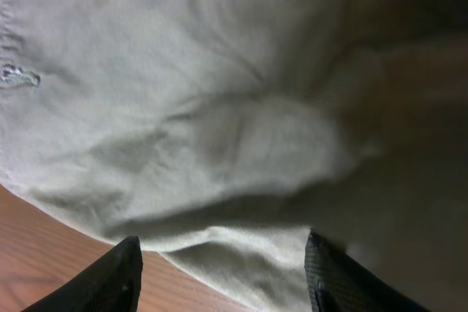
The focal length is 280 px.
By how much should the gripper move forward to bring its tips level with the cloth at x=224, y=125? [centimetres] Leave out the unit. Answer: 4.4
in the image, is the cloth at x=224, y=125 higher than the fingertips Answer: yes
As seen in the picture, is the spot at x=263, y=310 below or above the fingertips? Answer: below
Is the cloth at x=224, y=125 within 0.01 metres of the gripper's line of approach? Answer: no
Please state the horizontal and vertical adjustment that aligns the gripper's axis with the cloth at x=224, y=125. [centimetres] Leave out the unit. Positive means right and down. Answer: (0.2, -3.2)
